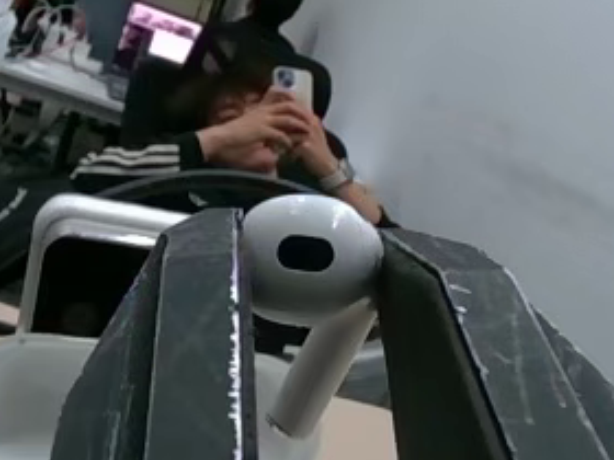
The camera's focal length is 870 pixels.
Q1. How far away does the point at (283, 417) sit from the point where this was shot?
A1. ~13.8 cm.

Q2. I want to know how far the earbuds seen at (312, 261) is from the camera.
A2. ~9.3 cm.

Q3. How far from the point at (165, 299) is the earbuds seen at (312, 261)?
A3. ~2.2 cm.

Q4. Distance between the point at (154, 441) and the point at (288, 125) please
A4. ~129.8 cm.

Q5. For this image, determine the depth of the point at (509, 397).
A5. ~6.7 cm.

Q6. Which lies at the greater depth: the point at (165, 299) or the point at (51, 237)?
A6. The point at (51, 237).

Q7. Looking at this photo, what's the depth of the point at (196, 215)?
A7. ~9.6 cm.

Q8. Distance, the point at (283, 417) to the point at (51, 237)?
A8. ~8.4 cm.

